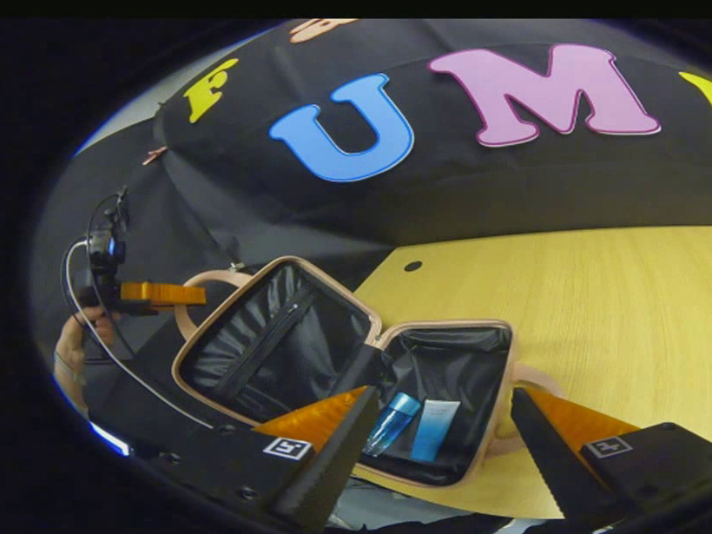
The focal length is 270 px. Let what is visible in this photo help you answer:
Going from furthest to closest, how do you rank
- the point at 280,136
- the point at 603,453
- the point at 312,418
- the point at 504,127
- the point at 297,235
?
the point at 297,235 → the point at 280,136 → the point at 504,127 → the point at 312,418 → the point at 603,453

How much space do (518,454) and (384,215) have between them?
0.655m

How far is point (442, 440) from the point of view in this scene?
0.827ft

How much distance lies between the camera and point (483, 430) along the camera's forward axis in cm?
23.6

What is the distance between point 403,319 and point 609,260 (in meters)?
0.475

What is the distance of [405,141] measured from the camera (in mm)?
498

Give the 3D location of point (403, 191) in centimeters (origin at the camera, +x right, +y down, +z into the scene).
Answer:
(10.2, -20.9, 60.5)

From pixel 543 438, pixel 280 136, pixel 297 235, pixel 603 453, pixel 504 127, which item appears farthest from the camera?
pixel 297 235

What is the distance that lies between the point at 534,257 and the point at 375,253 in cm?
45.2

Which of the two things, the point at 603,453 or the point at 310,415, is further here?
the point at 310,415

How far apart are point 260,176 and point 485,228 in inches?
23.79

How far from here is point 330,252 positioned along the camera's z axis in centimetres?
77.3

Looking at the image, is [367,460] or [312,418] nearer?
[312,418]

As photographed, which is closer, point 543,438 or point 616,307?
point 543,438

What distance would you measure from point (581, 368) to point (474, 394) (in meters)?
0.163

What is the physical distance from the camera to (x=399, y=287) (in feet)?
2.177

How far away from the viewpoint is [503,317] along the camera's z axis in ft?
1.326

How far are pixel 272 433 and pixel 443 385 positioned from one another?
0.315m

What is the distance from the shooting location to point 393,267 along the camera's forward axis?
2.491 ft

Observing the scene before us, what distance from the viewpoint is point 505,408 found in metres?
0.244

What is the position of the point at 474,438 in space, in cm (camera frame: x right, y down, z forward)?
(13.2, 24.1, 23.4)

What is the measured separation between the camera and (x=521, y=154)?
0.401m

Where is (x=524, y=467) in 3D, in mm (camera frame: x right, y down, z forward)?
(170, 259, 162)
